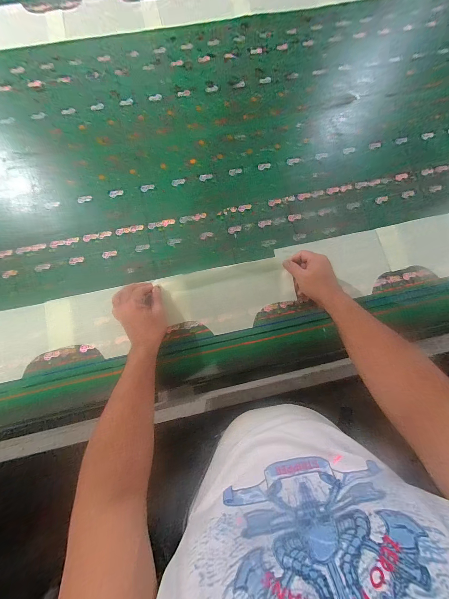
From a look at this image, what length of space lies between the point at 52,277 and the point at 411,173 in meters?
0.927

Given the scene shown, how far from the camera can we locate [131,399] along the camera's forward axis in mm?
387

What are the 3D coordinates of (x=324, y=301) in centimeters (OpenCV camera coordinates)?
(19.8, 0.4, 46.4)

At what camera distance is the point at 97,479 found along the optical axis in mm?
306

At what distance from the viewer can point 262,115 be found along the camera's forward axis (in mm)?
630

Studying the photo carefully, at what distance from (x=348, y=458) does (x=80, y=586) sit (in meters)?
0.316

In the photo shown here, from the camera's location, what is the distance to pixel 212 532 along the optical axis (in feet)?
0.787

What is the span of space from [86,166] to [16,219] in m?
0.210

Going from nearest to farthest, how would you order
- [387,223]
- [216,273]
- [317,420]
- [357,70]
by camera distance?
[317,420], [216,273], [387,223], [357,70]

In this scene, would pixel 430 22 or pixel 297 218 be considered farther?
pixel 430 22

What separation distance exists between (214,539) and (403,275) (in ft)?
2.040

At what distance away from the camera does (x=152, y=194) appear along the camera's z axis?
1.909ft

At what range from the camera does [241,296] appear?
536 mm

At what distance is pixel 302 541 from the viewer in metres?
0.224

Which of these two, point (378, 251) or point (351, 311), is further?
point (378, 251)

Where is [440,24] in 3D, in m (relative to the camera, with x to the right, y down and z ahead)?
(0.647, -0.824, 0.700)

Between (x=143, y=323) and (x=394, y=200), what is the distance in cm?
67.9

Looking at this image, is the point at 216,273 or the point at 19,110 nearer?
the point at 216,273

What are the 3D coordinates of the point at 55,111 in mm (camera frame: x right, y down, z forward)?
(-448, -500, 620)

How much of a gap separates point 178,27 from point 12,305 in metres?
0.885

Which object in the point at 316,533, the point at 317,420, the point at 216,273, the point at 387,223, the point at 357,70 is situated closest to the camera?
the point at 316,533

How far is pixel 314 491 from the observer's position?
0.885 feet

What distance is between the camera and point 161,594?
215 mm
